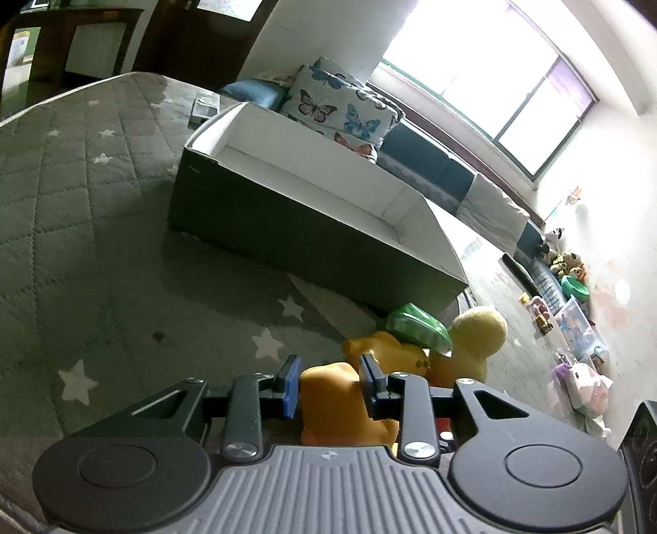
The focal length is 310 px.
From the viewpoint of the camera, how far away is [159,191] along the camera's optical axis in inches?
9.62

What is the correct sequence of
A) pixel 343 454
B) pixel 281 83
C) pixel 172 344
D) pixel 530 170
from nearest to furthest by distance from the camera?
pixel 343 454 < pixel 172 344 < pixel 281 83 < pixel 530 170

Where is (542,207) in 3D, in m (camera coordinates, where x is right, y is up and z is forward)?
(2.080, 0.792, 2.403)

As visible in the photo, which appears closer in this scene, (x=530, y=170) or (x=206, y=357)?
(x=206, y=357)

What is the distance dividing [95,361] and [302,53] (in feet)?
6.721

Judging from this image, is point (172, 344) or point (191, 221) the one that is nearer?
point (172, 344)

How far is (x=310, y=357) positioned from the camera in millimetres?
214

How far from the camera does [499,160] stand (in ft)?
7.907

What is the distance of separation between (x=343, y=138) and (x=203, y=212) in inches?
58.66

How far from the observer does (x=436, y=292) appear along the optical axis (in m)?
0.287

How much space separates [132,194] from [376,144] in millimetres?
1586

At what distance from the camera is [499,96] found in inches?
83.16

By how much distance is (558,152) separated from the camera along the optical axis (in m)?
2.282

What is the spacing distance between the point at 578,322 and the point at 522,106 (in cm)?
206.3

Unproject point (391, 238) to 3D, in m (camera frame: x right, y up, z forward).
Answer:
(0.083, 0.067, 0.410)

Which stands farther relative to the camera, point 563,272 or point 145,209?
point 563,272

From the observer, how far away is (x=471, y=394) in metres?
0.084

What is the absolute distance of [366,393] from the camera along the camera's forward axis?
12.0cm

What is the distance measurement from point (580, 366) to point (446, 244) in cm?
41.7

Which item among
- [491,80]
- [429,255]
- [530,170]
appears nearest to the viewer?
[429,255]

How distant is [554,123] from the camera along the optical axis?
2.142 metres

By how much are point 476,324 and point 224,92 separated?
1275 mm

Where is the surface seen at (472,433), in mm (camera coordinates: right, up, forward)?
(37, -38, 68)
